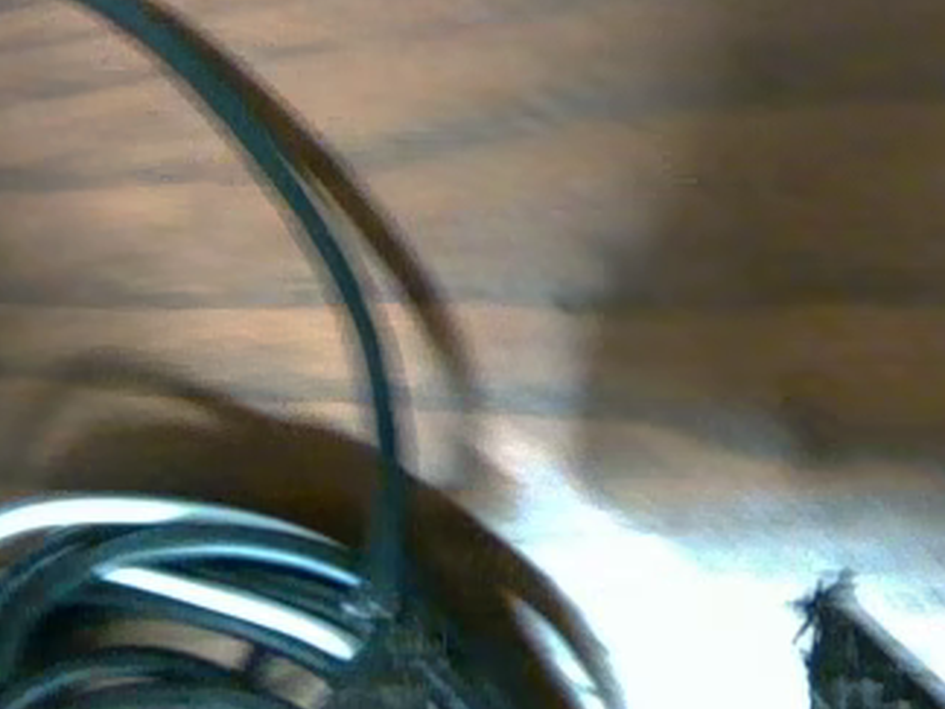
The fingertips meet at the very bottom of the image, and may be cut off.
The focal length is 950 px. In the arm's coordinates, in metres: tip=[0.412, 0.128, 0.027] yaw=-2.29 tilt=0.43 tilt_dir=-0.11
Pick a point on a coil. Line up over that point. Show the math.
Coil: at (109, 611)
Spot straight below the gripper: (659, 596)
Offset right in the image: about -0.087 m
Offset up in the image: about -0.010 m
Image right, in the arm's axes = (cos(yaw), sin(yaw)) = (cos(-2.29), sin(-2.29)) = (-0.659, -0.752)
Image up, in the arm's axes = (-sin(yaw), cos(yaw)) = (0.752, -0.659)
Move = offset right * image right + offset up * image up = -0.087 * (-0.659, -0.752) + (-0.010) * (0.752, -0.659) = (0.050, 0.072) m
New position = tip + move = (0.412, 0.128) + (0.050, 0.072) = (0.462, 0.200) m
Distance to move = sqrt(0.050^2 + 0.072^2) = 0.088 m
Lined up already (within 0.02 m)? 0.088 >= 0.02, so no
